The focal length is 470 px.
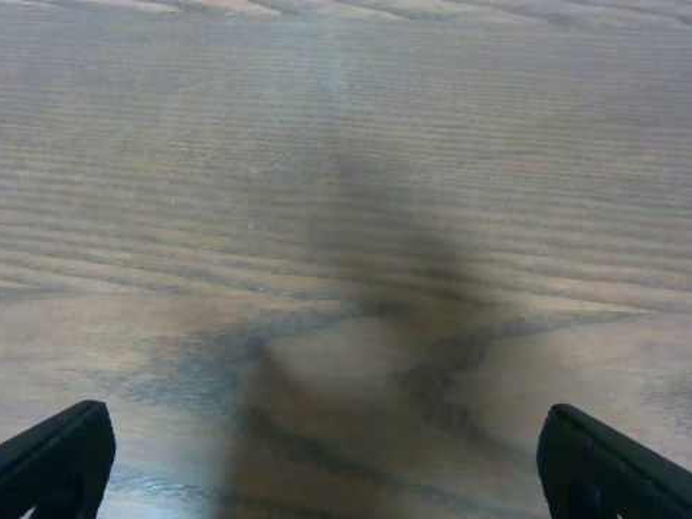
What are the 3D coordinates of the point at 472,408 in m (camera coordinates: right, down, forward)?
(0.049, 0.058, 0.185)

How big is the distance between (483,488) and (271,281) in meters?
0.115

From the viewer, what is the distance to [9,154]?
0.222 meters

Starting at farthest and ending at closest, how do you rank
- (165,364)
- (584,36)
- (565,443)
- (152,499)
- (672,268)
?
(584,36) > (672,268) > (165,364) > (152,499) > (565,443)

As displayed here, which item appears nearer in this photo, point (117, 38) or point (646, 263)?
point (646, 263)

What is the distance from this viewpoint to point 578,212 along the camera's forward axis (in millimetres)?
226

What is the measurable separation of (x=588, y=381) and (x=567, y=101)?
149 mm

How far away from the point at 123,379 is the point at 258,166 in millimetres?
114

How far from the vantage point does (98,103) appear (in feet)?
0.782

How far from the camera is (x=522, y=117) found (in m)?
0.249

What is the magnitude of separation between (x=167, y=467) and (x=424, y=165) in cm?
17.4

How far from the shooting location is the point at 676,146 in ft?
0.806

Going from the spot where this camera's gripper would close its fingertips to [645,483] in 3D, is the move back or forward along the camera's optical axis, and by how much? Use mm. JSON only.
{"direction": "back", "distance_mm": 28}

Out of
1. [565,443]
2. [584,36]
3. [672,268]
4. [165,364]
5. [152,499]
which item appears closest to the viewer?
[565,443]

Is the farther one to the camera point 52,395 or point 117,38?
point 117,38

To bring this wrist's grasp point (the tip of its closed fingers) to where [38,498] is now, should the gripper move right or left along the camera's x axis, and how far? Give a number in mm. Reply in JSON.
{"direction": "left", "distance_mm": 42}

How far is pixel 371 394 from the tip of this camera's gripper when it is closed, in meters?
0.094

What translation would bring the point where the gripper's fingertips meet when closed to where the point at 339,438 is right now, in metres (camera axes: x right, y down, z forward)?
(0.004, 0.034, 0.083)

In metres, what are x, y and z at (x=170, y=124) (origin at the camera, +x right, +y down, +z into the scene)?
(-0.090, -0.069, 0.235)

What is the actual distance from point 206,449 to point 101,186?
5.20 inches

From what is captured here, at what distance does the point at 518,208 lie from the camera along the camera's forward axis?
22.5cm

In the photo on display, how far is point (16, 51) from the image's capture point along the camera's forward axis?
25.1 cm

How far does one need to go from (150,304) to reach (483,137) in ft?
0.589

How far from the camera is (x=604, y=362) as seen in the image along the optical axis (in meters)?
0.196

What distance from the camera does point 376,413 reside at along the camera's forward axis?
0.182 meters

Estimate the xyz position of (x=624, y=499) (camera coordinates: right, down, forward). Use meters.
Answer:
(0.042, 0.036, 0.072)
